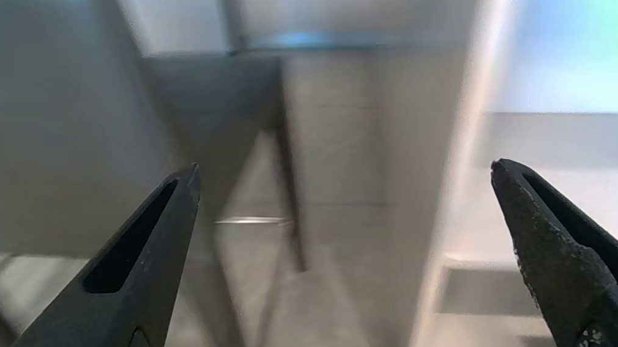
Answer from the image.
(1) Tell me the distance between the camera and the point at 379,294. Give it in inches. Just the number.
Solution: 36.3
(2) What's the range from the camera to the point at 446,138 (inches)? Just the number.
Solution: 13.9
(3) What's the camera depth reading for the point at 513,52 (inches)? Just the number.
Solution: 24.2
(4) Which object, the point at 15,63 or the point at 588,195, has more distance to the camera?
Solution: point at 588,195
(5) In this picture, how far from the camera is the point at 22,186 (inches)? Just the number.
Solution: 12.6
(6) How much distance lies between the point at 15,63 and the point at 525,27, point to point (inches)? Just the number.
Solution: 24.9
